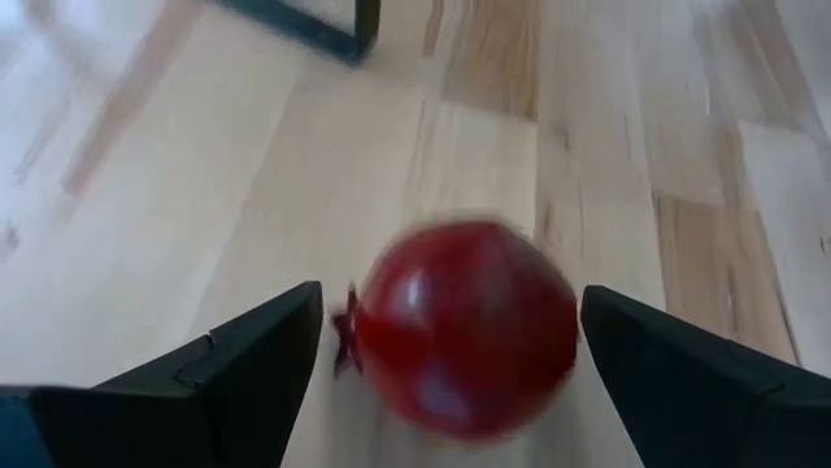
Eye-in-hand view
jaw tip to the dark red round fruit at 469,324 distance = 35 millimetres
